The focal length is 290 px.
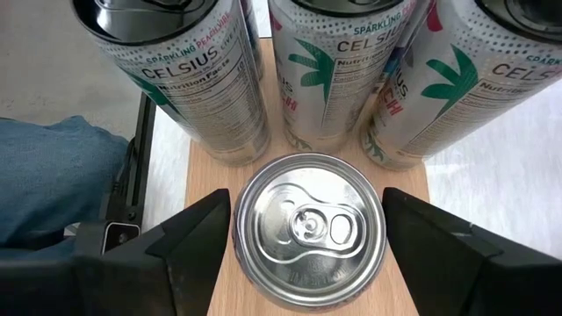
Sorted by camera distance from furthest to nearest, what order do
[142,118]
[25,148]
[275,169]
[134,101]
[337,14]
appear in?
[134,101] → [25,148] → [142,118] → [275,169] → [337,14]

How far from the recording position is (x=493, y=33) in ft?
0.292

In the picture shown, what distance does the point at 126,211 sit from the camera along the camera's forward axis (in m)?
0.269

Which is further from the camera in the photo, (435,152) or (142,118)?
(142,118)

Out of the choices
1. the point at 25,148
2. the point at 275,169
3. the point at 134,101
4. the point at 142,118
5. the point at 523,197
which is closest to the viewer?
the point at 275,169

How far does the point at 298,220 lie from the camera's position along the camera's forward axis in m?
0.110

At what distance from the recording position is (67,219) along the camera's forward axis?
430mm

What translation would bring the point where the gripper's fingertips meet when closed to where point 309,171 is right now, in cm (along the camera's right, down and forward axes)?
(0.2, -1.3, 0.6)

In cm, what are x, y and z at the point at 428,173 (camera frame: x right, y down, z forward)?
(14.2, 1.5, 27.2)

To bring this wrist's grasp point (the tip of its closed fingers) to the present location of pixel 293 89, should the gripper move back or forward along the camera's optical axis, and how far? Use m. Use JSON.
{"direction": "forward", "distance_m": 0.035}

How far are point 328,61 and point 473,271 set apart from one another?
82 mm

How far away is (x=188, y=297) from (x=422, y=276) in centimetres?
6.5

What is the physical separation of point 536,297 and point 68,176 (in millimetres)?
508

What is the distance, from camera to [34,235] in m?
0.417

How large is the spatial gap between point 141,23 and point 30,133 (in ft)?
1.518

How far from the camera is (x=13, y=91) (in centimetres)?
120.0

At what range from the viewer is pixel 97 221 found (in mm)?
225

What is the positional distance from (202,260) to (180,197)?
219 millimetres

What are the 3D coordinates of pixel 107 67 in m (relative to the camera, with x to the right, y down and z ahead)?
(-0.728, -0.386, 1.207)

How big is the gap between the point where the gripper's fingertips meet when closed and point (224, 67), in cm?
6.5

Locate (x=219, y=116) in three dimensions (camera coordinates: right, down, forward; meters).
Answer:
(-0.030, -0.021, 0.145)

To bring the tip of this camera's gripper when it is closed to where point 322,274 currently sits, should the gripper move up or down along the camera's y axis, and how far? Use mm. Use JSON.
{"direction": "down", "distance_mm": 24}

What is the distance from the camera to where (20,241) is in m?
0.411

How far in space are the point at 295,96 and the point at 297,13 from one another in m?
0.057

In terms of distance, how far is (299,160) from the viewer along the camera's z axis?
116 mm

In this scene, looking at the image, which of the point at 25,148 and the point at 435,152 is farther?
the point at 25,148

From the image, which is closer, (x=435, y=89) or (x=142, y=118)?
(x=435, y=89)
